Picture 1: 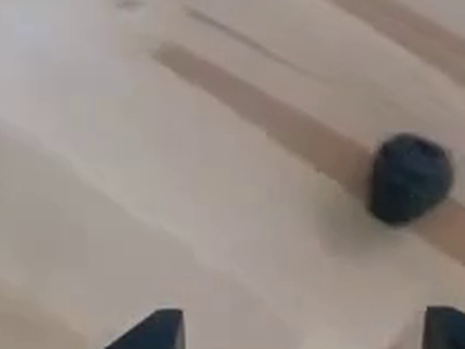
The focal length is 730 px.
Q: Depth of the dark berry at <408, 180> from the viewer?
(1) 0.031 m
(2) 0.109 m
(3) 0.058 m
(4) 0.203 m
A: 4
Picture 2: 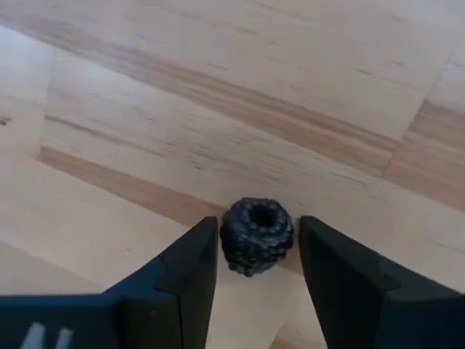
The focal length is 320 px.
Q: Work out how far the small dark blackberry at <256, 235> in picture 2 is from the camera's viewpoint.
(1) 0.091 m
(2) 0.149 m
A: 1
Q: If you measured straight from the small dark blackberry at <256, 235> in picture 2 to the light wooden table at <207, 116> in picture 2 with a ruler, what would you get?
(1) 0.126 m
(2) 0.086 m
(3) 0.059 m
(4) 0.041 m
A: 4
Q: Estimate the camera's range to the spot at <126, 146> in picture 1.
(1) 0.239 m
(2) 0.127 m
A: 1
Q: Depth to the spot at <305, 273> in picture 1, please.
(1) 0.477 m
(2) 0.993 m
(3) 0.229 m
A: 3
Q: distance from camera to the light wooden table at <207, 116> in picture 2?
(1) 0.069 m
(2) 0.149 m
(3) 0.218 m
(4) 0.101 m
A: 4
